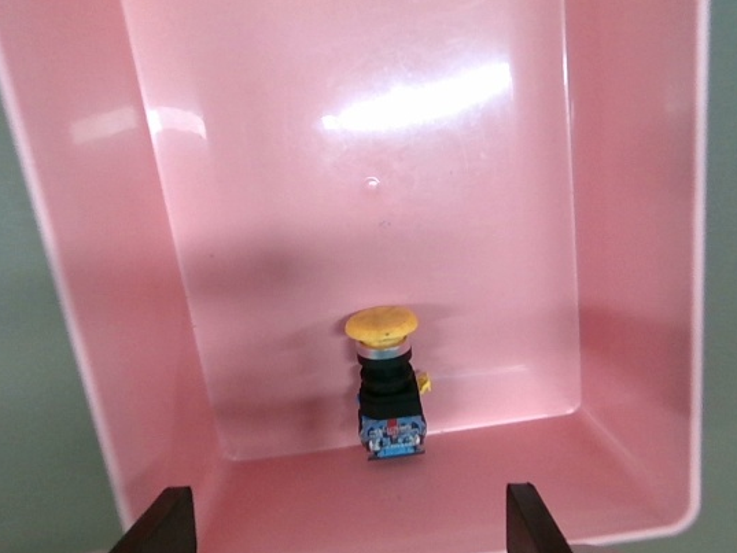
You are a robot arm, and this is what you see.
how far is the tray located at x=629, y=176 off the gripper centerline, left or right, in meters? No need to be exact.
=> Looks like 0.12 m right.
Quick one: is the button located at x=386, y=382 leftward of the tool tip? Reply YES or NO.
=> NO
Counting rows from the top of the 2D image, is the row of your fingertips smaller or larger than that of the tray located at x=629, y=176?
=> The row number is larger for the fingertips.
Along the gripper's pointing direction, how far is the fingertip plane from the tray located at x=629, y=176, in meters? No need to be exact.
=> Something like 0.08 m.
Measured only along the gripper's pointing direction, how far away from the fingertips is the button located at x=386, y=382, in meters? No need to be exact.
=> I'd say 0.12 m.
